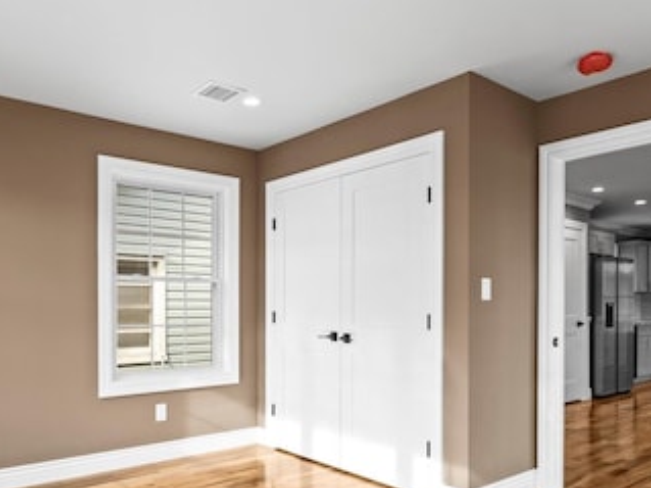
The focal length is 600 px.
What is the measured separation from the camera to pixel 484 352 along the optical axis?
3.40 metres

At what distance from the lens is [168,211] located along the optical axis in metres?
4.59

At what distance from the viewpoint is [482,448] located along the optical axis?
331 cm

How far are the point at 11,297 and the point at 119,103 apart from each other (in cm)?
140

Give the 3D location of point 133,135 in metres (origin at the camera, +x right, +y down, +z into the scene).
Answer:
(-1.37, -0.75, 4.32)

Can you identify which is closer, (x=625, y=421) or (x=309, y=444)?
(x=309, y=444)

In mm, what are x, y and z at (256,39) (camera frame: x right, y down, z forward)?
(-349, -989, 3074)

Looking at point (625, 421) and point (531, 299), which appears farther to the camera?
point (625, 421)

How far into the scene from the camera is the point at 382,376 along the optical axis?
12.5 ft

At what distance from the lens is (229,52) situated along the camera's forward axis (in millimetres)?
3204

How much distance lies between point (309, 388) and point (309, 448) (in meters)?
0.44

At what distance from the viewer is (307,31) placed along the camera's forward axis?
2.99 m

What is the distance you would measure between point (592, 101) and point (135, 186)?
3.06m

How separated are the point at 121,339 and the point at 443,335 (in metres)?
2.33

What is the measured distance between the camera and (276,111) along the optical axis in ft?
13.4

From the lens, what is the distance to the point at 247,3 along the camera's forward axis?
2.72 metres

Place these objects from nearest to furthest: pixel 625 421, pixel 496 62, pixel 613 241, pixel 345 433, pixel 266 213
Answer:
1. pixel 496 62
2. pixel 345 433
3. pixel 266 213
4. pixel 625 421
5. pixel 613 241

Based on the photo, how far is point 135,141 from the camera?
433cm

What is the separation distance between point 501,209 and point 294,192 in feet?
5.38

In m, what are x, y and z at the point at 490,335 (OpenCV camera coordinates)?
(0.94, 0.54, 3.45)

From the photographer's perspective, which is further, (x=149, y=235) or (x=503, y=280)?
(x=149, y=235)

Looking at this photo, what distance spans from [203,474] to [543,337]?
2394 mm

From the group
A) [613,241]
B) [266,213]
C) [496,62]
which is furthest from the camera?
[613,241]
